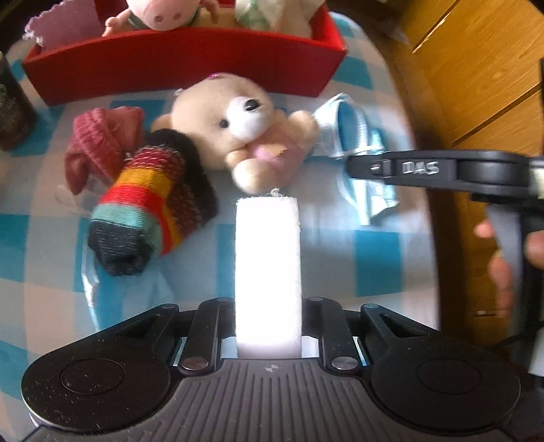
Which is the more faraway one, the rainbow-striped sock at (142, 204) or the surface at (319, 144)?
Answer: surface at (319, 144)
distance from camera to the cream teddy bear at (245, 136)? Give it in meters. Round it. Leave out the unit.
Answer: 0.15
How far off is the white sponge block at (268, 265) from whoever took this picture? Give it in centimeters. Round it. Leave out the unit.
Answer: 8
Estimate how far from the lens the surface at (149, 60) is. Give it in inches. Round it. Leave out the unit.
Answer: 6
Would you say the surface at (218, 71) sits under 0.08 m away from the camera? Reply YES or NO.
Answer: NO
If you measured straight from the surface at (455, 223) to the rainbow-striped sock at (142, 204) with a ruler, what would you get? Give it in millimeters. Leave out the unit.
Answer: 645
